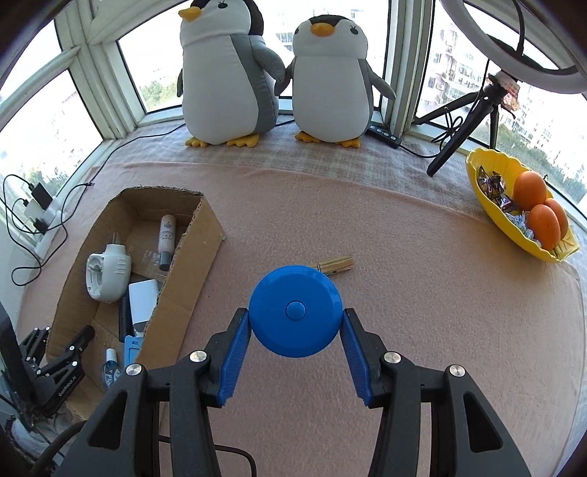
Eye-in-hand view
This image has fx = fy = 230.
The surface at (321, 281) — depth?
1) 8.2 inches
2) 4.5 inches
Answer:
2
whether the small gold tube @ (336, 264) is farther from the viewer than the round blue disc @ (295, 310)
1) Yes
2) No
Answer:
1
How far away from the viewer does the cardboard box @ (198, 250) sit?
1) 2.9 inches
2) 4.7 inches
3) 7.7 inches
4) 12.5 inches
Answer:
3
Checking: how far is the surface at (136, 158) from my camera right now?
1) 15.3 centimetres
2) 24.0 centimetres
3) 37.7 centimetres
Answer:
3
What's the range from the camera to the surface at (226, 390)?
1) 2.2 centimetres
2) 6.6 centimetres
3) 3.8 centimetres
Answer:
2
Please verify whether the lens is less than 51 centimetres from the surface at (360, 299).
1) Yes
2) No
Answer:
1
